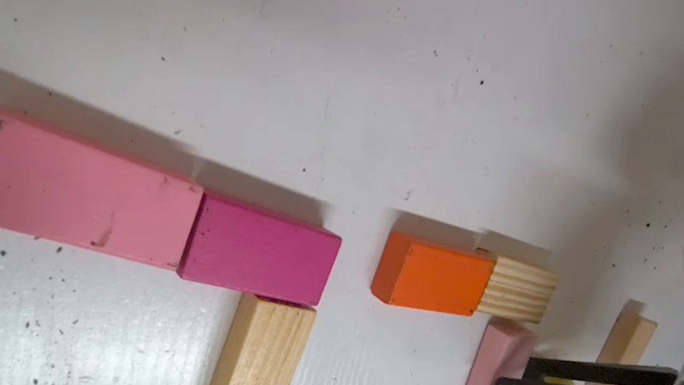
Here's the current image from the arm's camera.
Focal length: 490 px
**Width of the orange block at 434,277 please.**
~29 mm.

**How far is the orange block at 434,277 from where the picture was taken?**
~227 mm.

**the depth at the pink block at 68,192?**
~139 mm.

